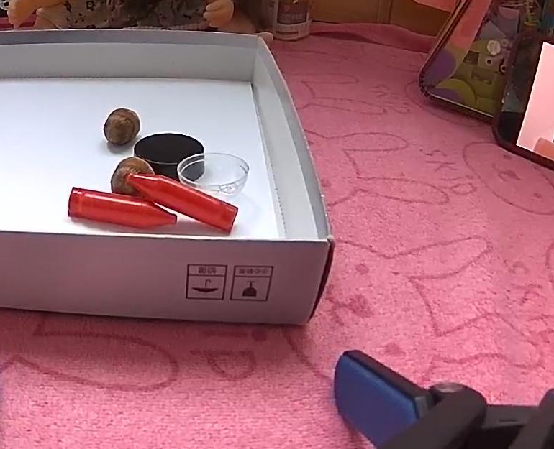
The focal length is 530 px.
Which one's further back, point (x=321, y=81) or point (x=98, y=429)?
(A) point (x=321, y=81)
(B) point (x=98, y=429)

A

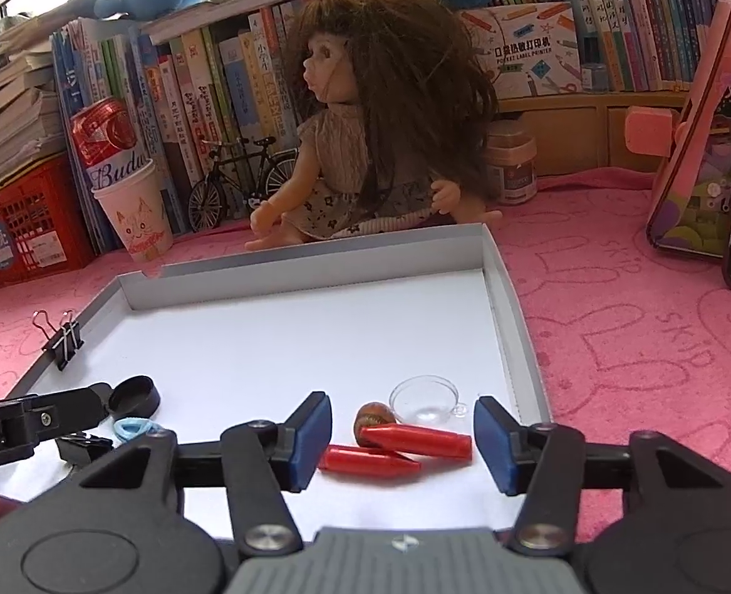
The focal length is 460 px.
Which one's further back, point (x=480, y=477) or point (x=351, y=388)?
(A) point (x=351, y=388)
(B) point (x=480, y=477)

A

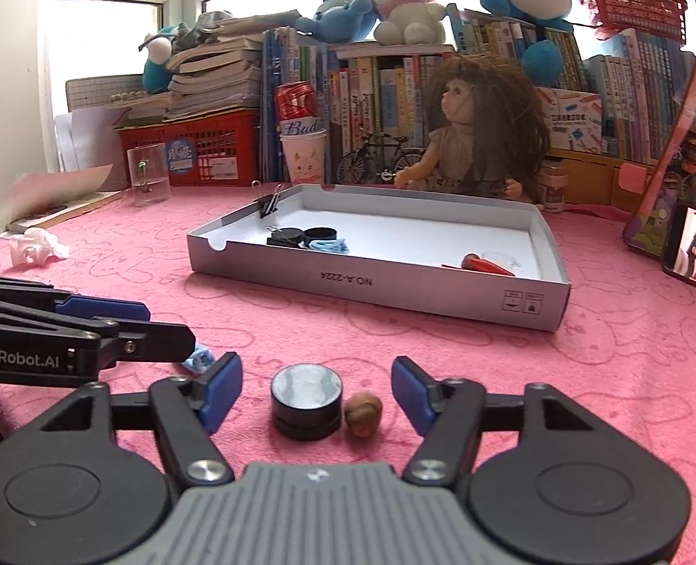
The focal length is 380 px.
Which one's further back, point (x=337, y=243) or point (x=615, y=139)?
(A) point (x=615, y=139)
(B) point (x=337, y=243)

A

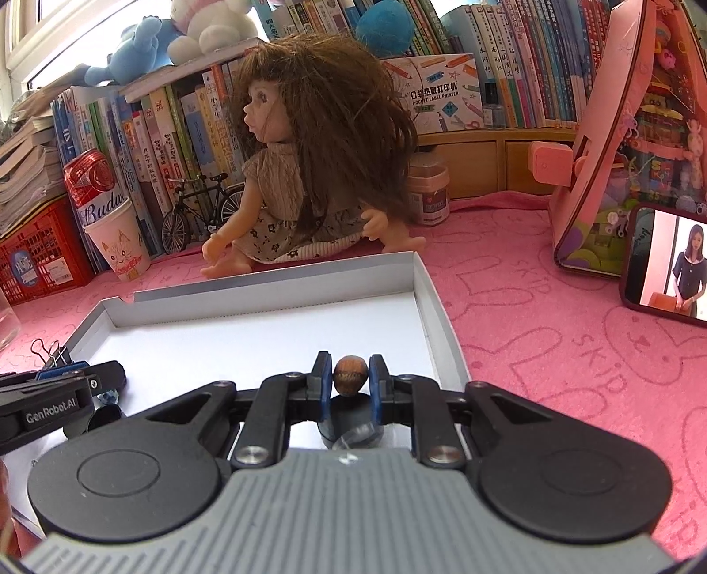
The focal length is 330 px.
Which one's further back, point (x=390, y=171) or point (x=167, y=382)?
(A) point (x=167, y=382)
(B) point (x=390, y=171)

B

